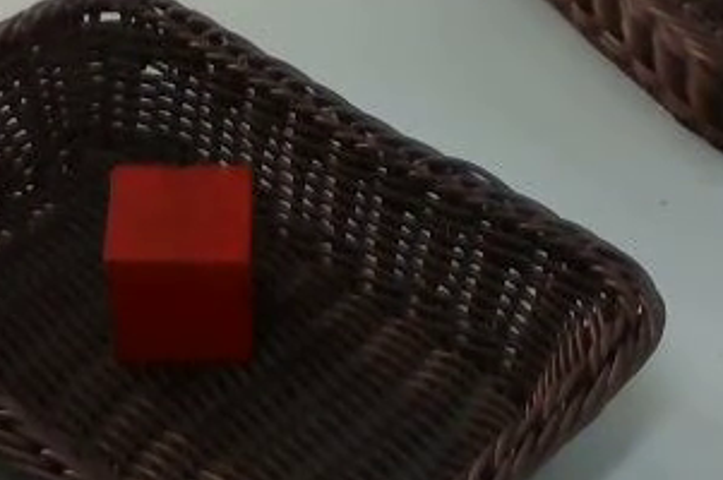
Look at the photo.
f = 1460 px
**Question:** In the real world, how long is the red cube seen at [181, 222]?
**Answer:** 2.6 inches.

